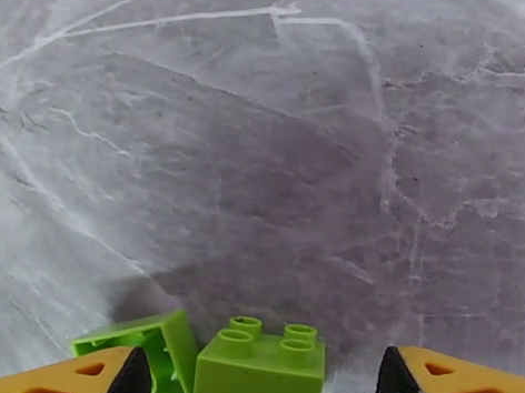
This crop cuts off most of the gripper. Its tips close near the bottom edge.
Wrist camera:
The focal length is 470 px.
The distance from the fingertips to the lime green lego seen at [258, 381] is 16 mm.
